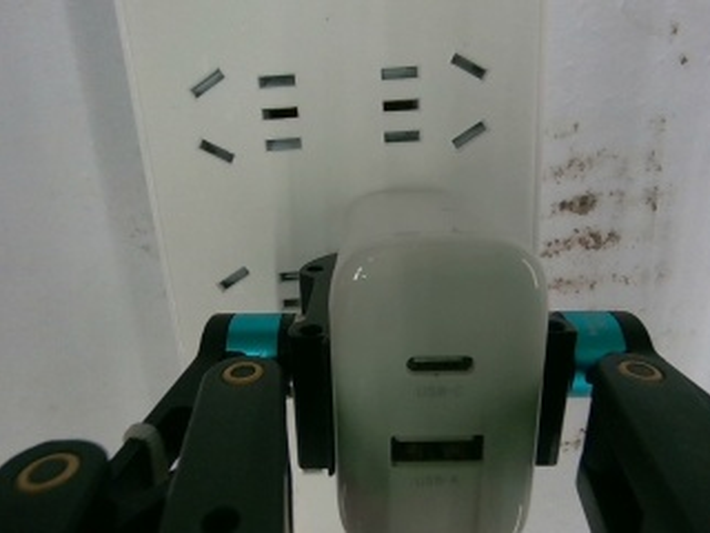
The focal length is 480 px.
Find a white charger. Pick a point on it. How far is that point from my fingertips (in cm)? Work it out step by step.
Where the fingertips would meet: pixel (399, 294), depth ≈ 11.2 cm
White charger: pixel (438, 298), depth ≈ 7.0 cm
Ahead = object depth − fingertip depth = 7.0 − 11.2 = -4.2 cm
Right of the fingertips ≈ 0.2 cm
Down from the fingertips ≈ -0.2 cm
Total distance = √(ahead² + right² + down²) = √((-4.2)² + 0.2² + (-0.2)²) = 4.2 cm
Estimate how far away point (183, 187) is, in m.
0.105
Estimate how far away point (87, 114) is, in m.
0.127
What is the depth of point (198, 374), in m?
0.079
